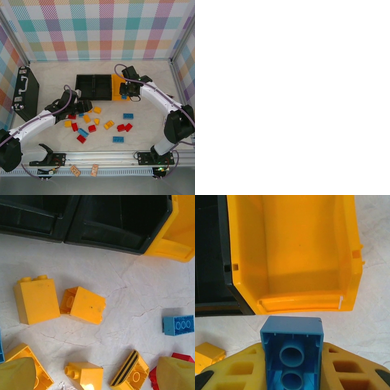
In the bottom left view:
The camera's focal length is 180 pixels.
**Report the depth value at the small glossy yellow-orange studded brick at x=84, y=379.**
19.0 cm

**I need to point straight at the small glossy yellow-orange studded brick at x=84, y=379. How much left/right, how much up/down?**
left: 1.1 cm and down: 8.7 cm

